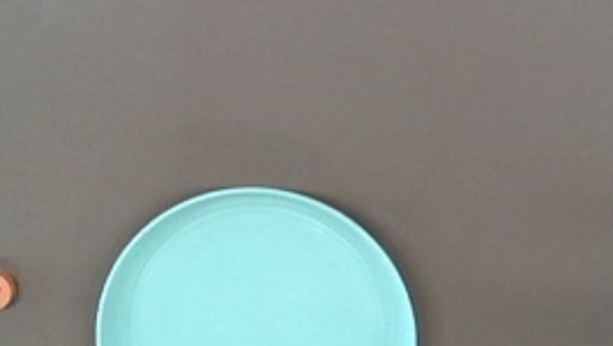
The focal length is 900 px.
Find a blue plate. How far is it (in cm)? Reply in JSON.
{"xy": [256, 331], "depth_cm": 56.8}
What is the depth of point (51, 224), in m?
0.569
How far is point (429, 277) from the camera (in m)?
0.562
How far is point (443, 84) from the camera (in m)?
0.544
